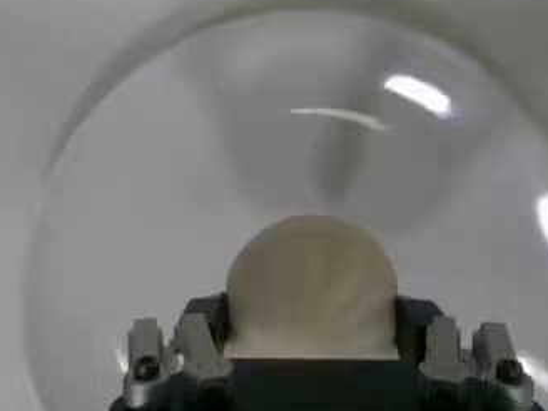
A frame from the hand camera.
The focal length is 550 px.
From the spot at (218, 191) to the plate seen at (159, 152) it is 43 mm.
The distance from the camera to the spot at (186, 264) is 353 mm.
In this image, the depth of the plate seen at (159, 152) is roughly 339 mm.
